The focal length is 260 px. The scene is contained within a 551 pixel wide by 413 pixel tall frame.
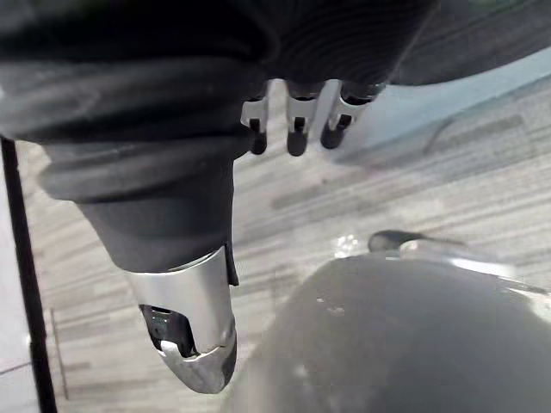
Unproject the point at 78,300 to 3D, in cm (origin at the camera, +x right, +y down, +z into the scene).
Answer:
(-61.9, 27.6, 84.4)

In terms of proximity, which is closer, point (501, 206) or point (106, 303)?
point (501, 206)

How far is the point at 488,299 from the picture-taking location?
152mm

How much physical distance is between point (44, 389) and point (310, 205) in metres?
1.071

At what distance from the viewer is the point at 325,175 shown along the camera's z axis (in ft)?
1.888

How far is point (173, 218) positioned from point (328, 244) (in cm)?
47.2

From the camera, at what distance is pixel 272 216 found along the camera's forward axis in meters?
0.614

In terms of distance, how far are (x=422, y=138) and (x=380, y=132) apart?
79 millimetres

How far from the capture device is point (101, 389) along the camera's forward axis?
0.785 metres

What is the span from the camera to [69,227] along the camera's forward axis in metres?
0.883

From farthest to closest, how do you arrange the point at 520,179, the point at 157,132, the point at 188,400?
1. the point at 188,400
2. the point at 520,179
3. the point at 157,132

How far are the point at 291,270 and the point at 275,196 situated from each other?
176 mm

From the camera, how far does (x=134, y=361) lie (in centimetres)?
74.6

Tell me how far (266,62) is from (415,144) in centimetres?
53.2

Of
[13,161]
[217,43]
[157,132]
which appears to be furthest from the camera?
[13,161]

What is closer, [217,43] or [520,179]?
[217,43]

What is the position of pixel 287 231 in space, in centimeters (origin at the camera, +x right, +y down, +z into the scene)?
(4.4, 3.4, 59.8)

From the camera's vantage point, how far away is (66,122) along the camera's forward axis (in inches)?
3.54

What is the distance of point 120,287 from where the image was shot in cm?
78.2

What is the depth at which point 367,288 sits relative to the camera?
0.183 m

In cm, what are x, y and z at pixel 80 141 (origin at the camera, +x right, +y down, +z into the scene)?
(-7.1, -2.8, 9.8)

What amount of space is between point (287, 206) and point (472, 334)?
47.7 centimetres
